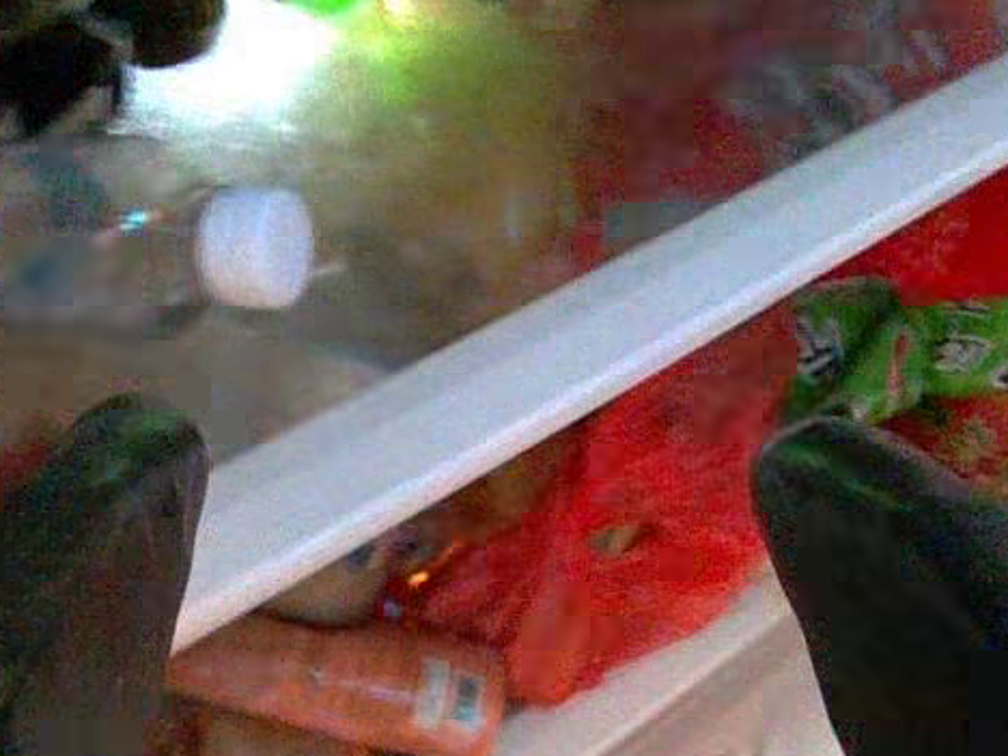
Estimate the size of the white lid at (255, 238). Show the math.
True size ≈ 2.9 cm
Edge pixels: (255, 188), (255, 306)
Size in pixels = 306 − 188 = 118 px
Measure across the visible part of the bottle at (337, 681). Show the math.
True size ≈ 4.0 cm
Edge pixels: (325, 734), (349, 629)
Size in pixels = √((349 − 325)² + (734 − 629)²) = 108 px
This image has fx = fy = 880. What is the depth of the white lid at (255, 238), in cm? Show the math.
Distance from the camera = focal length × true size ÷ size in pixels = 880 × 2.9 ÷ 118 = 21.6 cm
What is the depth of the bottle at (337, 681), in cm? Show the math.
Distance from the camera = focal length × true size ÷ size in pixels = 880 × 4.0 ÷ 108 = 32.6 cm
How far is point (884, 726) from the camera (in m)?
0.078
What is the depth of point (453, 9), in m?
0.379
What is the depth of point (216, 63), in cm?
38.7
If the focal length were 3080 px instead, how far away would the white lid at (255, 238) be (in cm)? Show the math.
Distance from the camera = focal length × true size ÷ size in pixels = 3080 × 2.9 ÷ 118 = 75.7 cm
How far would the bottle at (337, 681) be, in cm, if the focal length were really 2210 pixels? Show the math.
Distance from the camera = focal length × true size ÷ size in pixels = 2210 × 4.0 ÷ 108 = 81.9 cm
